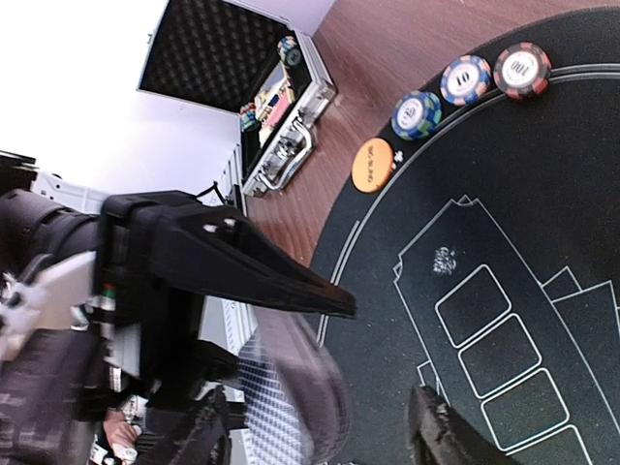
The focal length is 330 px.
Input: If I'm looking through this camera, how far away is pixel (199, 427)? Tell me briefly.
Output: The distance between the lens and pixel (199, 427) is 0.070m.
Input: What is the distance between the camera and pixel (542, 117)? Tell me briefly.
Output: The camera is separated from pixel (542, 117) by 0.155m.
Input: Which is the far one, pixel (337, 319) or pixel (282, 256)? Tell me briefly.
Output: Of pixel (337, 319) and pixel (282, 256), the one sitting further away is pixel (337, 319).
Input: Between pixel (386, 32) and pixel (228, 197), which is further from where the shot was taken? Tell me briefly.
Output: Ranking pixel (228, 197) and pixel (386, 32) by depth, the farther comes out as pixel (228, 197).
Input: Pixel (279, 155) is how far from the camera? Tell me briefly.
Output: The camera is separated from pixel (279, 155) by 0.409m.
